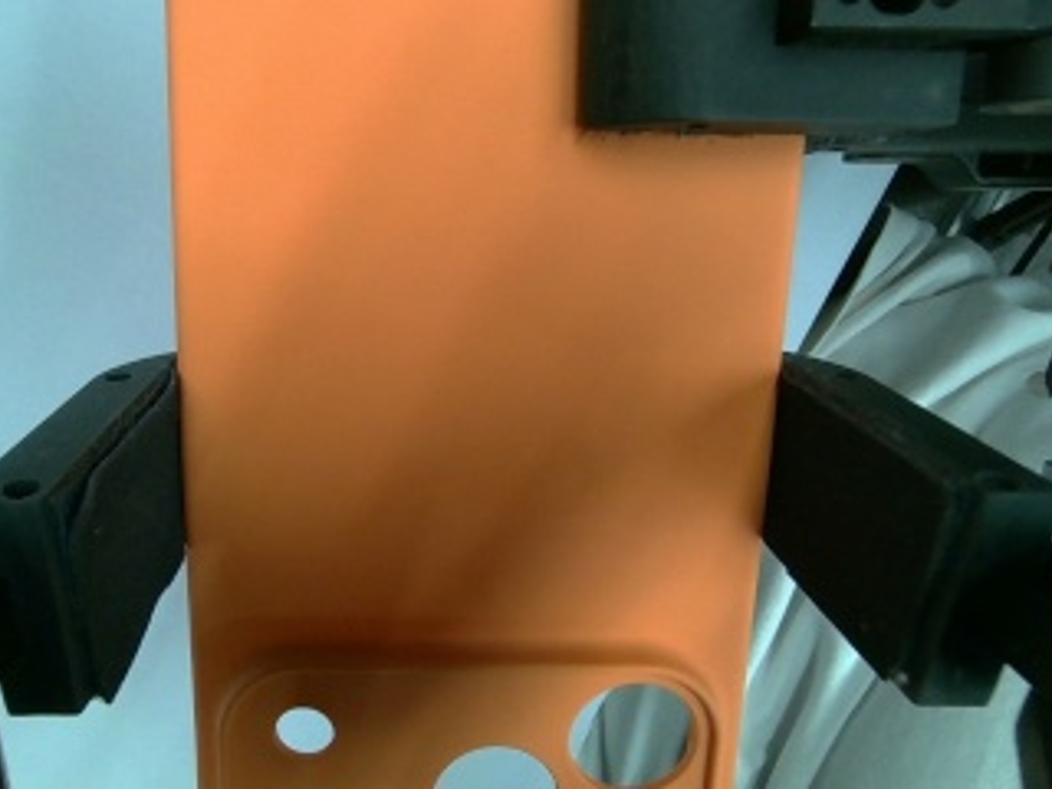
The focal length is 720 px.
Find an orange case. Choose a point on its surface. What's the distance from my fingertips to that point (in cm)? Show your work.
Where the fingertips would meet: at (491, 407), depth ≈ 11.2 cm
Orange case: at (481, 281), depth ≈ 7.9 cm
Ahead = object depth - fingertip depth = 7.9 - 11.2 = -3.3 cm
Right of the fingertips ≈ -0.4 cm
Down from the fingertips ≈ -1.5 cm
Distance = sqrt(ahead^2 + right^2 + down^2) = sqrt((-3.3)^2 + (-0.4)^2 + (-1.5)^2) = 3.6 cm
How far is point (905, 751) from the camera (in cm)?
24.6
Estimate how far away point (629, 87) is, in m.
0.075
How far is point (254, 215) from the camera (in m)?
0.078
